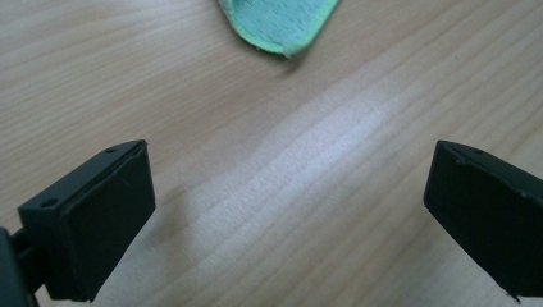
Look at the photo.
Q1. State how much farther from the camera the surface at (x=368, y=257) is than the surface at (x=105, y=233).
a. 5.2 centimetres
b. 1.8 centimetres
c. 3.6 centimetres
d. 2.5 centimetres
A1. c

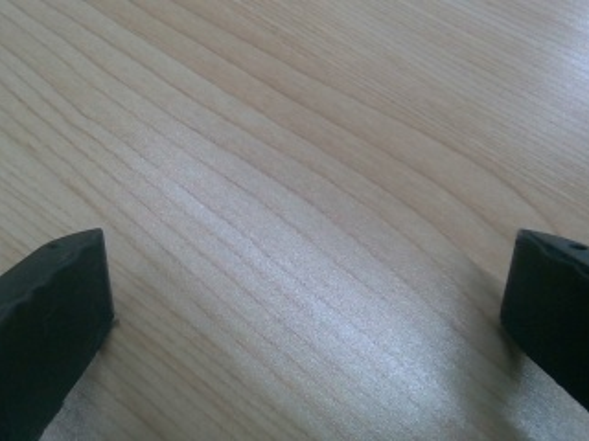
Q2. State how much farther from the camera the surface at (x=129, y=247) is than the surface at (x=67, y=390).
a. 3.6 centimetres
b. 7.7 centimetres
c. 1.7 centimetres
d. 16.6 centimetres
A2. a

